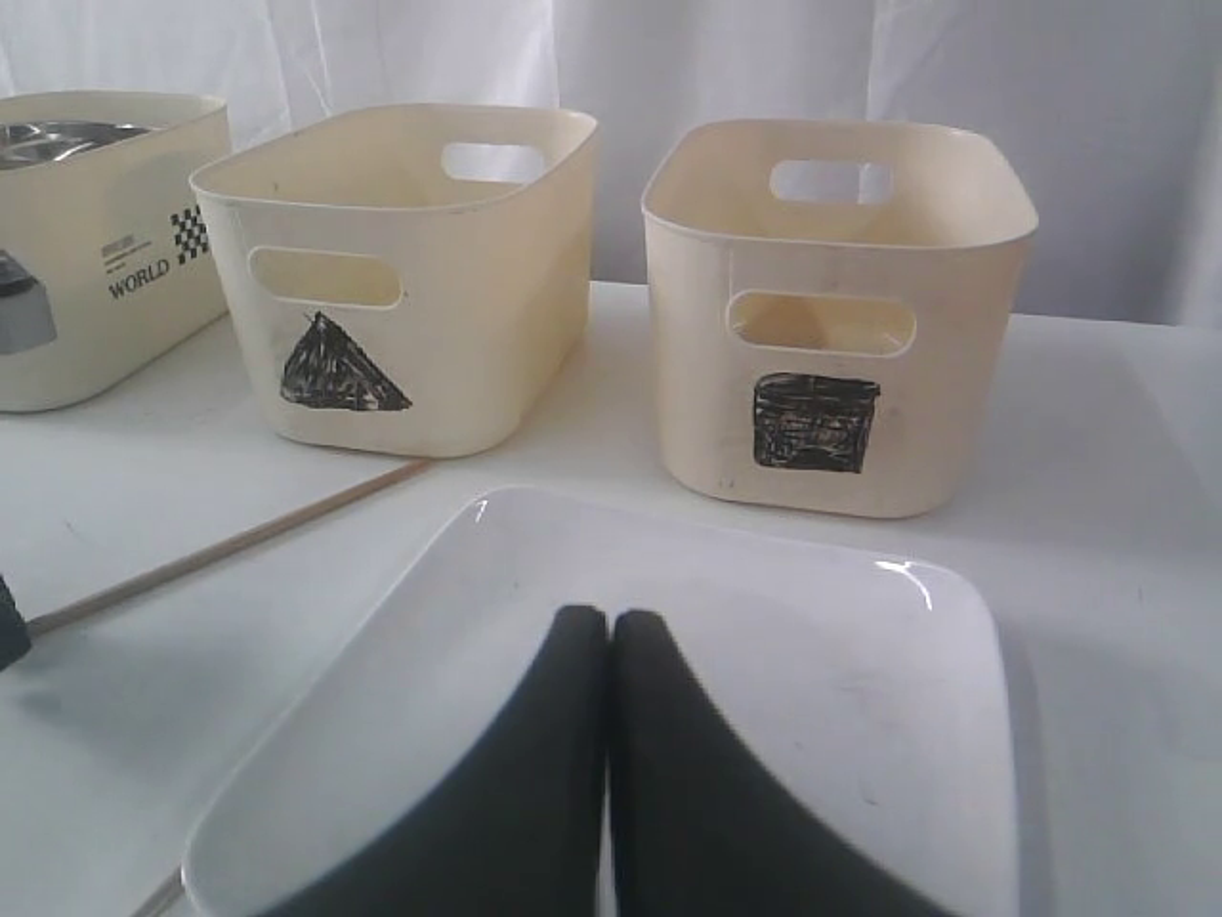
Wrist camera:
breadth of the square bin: 150 millimeters
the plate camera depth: 364 millimeters
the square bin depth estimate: 399 millimeters
